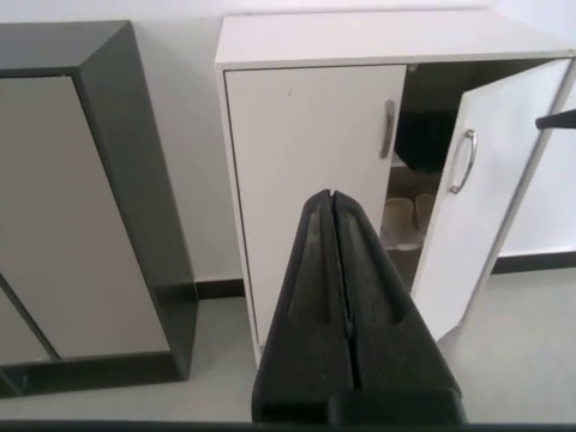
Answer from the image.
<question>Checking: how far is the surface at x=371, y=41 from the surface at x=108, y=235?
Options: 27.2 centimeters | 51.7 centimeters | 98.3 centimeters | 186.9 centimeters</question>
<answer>51.7 centimeters</answer>
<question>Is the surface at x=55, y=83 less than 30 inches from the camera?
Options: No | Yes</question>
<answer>Yes</answer>
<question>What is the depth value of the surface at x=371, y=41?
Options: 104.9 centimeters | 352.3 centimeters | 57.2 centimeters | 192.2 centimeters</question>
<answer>57.2 centimeters</answer>
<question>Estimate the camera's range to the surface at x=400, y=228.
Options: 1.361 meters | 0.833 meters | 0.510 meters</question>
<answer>0.833 meters</answer>
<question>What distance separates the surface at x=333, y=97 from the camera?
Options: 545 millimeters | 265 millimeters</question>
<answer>545 millimeters</answer>
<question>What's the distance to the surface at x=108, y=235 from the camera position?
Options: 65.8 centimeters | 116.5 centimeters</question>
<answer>65.8 centimeters</answer>
